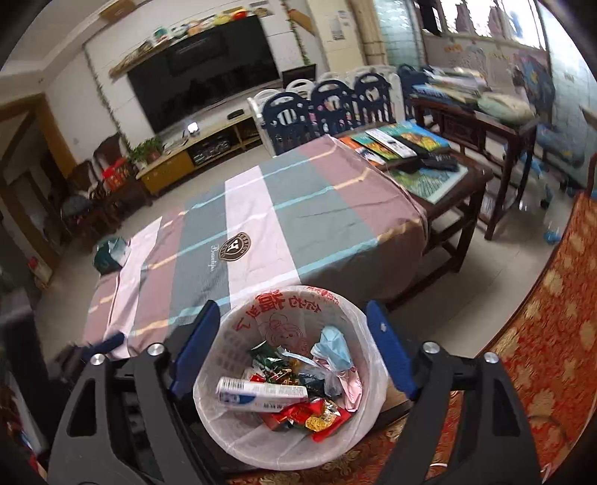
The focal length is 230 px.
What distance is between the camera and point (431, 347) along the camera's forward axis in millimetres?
74

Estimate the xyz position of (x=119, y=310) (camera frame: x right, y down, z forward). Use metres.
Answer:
(-0.474, 0.184, 0.461)

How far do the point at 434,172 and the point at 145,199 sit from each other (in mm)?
2724

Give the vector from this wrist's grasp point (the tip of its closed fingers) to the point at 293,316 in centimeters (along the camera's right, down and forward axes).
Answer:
(-0.6, 9.2, 25.6)

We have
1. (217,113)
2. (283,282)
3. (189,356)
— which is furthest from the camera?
(217,113)

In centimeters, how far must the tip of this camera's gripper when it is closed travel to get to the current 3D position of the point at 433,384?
8.7

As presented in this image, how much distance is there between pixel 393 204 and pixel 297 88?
2190 mm

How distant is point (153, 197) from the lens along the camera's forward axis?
2.31 meters

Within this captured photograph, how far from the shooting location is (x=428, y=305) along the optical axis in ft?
2.30

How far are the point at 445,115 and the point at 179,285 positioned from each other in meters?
1.10

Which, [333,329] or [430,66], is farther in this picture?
[430,66]

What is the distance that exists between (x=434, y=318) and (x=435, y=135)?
2.001 feet

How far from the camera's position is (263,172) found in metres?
0.73

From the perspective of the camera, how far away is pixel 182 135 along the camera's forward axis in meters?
2.33

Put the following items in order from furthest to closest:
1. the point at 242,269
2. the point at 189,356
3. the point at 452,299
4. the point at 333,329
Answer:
the point at 452,299, the point at 242,269, the point at 333,329, the point at 189,356

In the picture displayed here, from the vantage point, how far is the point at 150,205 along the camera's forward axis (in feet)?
7.40

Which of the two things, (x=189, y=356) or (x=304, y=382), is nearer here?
(x=189, y=356)

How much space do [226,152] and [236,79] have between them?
940 mm

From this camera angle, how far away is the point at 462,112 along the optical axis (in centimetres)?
59.0

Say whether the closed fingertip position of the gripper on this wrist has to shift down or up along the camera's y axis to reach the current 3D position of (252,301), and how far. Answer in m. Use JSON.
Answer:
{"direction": "down", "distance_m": 0.062}

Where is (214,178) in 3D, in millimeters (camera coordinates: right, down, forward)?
(-802, -628, 2115)

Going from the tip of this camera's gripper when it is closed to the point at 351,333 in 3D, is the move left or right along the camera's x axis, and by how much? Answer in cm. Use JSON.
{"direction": "right", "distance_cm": 8.3}

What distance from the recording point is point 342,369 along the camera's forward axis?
319 millimetres

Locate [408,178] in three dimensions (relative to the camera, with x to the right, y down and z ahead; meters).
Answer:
(0.278, -0.157, 0.505)

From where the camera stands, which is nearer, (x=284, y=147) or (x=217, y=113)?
(x=284, y=147)

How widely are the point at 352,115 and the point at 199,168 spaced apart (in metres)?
1.83

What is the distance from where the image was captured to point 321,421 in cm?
25.8
